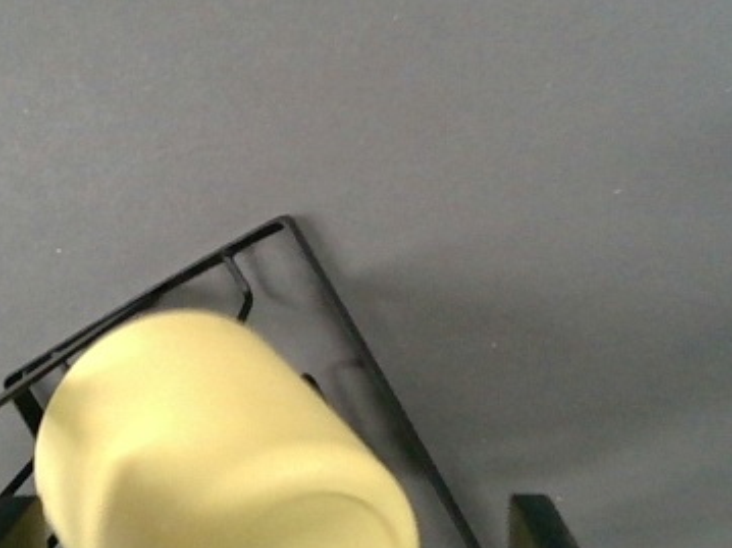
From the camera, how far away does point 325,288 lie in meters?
0.290

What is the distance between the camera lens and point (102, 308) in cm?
30.0

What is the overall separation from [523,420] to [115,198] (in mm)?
173

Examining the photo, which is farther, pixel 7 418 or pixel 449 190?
pixel 7 418

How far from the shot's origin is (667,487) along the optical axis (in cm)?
29.9

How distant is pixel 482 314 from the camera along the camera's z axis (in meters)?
0.291

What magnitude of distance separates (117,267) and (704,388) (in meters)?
0.220

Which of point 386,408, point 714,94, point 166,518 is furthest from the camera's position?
point 386,408

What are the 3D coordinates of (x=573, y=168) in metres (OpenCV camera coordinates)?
(0.072, -0.037, 0.279)

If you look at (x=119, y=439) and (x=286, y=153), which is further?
(x=286, y=153)

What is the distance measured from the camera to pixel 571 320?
289mm

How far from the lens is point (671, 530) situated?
0.302 metres

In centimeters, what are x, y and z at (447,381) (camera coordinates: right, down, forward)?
(3.0, 4.0, 29.7)

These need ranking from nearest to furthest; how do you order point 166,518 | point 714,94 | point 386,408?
point 166,518 → point 714,94 → point 386,408

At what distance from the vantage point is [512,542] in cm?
14.8

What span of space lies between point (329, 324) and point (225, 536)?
0.154m

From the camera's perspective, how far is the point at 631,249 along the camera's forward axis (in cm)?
28.3

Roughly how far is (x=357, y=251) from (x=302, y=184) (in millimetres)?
32

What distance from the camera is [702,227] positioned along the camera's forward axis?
0.920ft

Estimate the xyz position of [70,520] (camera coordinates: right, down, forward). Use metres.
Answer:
(-0.063, 0.053, 0.166)

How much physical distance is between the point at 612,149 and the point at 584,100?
0.020m

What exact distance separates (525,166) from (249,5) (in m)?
0.113

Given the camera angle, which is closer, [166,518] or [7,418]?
[166,518]
